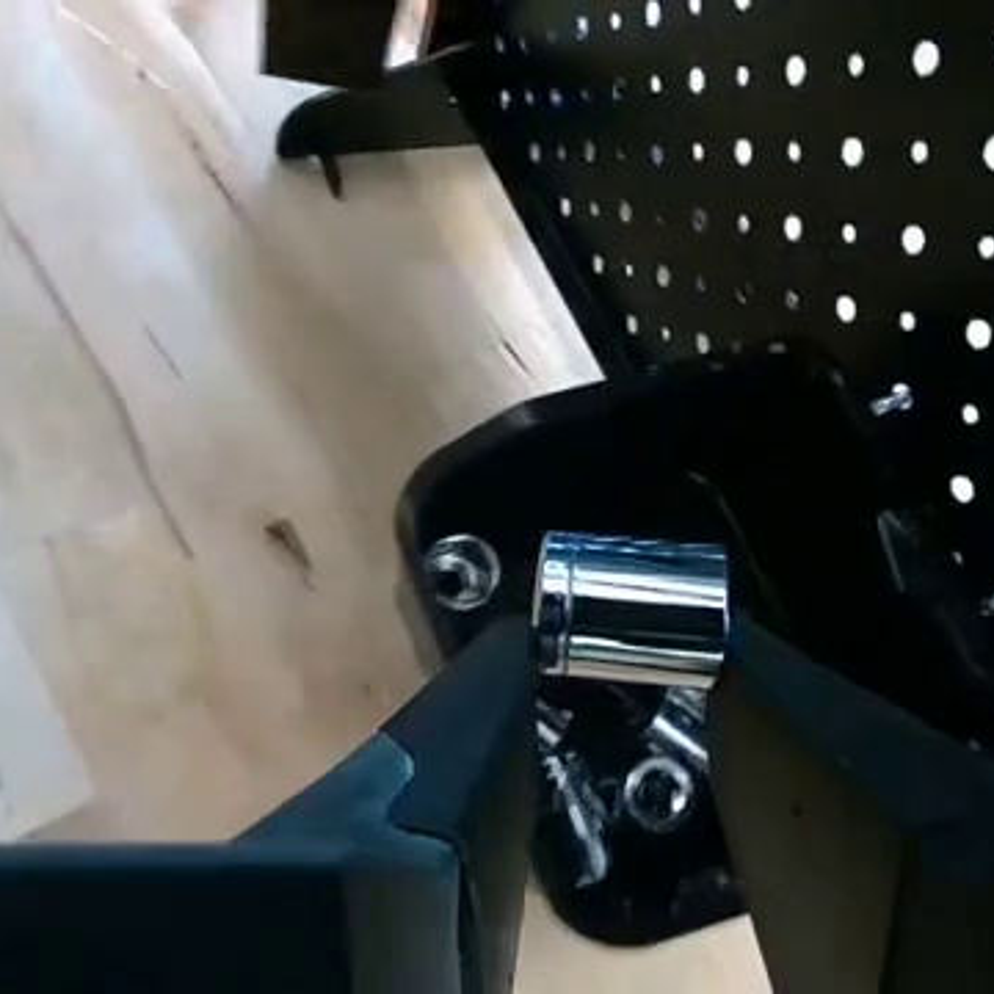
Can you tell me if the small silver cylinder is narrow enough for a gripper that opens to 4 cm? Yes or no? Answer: Yes.
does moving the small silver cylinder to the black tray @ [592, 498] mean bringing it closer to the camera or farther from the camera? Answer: farther
